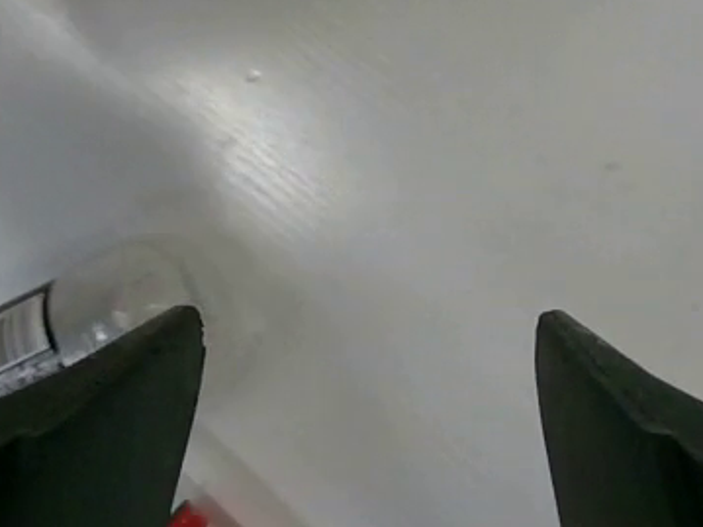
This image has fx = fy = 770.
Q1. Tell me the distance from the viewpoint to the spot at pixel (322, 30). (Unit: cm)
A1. 32.0 centimeters or so.

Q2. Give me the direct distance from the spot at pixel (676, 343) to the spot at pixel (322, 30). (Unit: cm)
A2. 19.6 centimeters

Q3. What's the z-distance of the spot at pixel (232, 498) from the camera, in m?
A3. Depth: 0.314 meters.

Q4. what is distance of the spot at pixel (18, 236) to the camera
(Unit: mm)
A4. Looks like 322 millimeters.

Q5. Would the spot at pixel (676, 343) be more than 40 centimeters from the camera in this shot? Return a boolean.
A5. False

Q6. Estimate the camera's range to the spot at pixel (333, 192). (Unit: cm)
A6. I'd estimate 31.7 centimeters.

